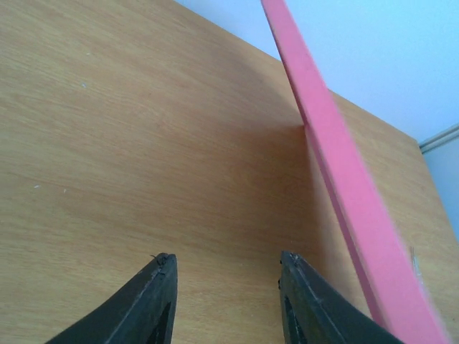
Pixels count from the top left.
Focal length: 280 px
**does the gripper need to shift left to line up with the pink-edged wooden rail
True or false?**
False

**How far should the fingers shift up or down, in the wrist frame, to be in line with the pink-edged wooden rail? (Unit: mm) Just the number. Count down as positive.**
38

**How far in front of the tool tip does the pink-edged wooden rail sit along the gripper's axis, ignoring sideways offset? (Unit: mm) Just the number.**
15

